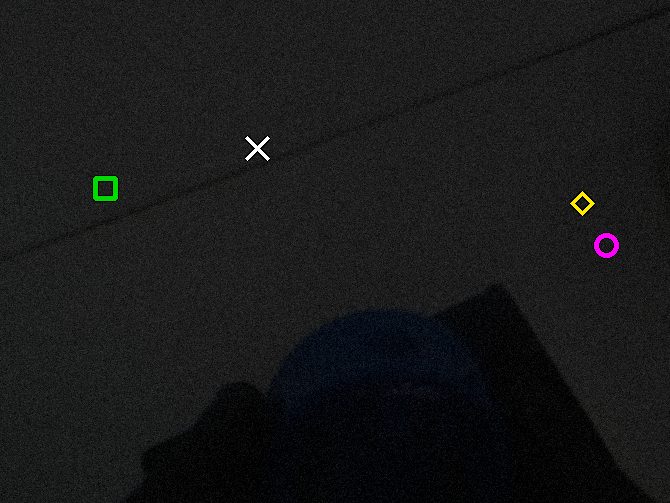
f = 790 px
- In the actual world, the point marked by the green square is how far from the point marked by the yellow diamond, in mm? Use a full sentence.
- The direct distance between the point marked by the green square and the point marked by the yellow diamond works out to 160 millimeters.
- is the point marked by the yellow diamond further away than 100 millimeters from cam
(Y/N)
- Y
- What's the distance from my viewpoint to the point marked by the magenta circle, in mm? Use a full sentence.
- The estimated depth of the point marked by the magenta circle from the camera is 260 millimeters.
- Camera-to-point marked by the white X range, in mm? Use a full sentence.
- The distance from the camera to the point marked by the white X comes out to 271 millimeters.
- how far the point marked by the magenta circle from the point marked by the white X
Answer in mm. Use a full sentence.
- Between the point marked by the magenta circle and the point marked by the white X, the distance is 122 millimeters.
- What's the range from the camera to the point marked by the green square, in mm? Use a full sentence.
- From the lens, the point marked by the green square is about 263 millimeters away.
